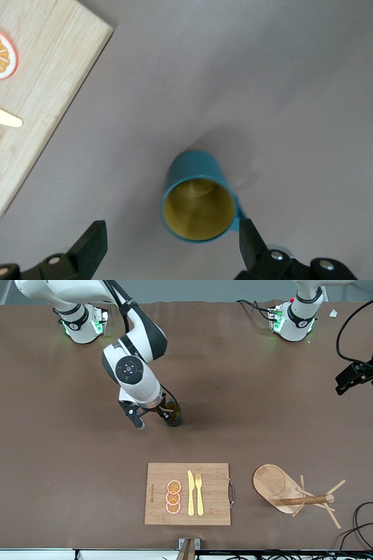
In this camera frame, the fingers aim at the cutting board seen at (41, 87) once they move up.
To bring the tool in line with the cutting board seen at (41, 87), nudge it left.
